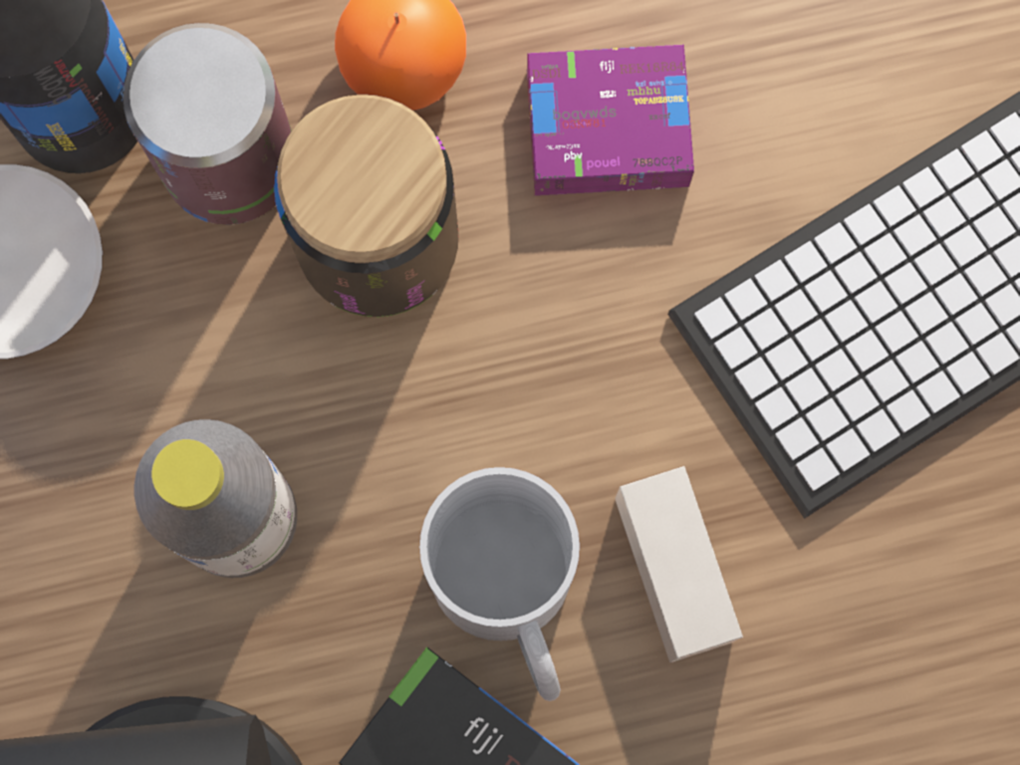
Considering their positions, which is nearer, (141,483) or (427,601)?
(141,483)

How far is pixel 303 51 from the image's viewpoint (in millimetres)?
1044

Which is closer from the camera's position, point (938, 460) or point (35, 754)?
point (35, 754)

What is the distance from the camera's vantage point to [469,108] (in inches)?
40.87

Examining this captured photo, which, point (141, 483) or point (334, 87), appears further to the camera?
point (334, 87)

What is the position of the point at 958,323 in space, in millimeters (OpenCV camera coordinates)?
(235, -31, 998)

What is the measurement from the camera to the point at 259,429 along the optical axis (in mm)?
1004

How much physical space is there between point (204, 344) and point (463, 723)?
0.25 metres

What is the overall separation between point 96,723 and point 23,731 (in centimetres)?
5.4

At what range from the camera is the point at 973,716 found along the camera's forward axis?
97.6cm

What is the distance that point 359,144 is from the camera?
35.79 inches

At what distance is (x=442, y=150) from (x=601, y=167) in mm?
109

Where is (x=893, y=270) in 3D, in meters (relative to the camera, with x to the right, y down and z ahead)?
(0.203, -0.059, 1.007)

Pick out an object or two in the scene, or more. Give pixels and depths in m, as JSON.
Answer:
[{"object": "can", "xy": [208, 121], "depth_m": 0.921}, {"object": "block", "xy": [677, 564], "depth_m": 0.945}]

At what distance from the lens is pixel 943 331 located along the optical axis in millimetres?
997

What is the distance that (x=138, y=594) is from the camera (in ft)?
3.24

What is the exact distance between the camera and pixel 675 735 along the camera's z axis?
97.4cm

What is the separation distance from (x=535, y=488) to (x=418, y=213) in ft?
0.47
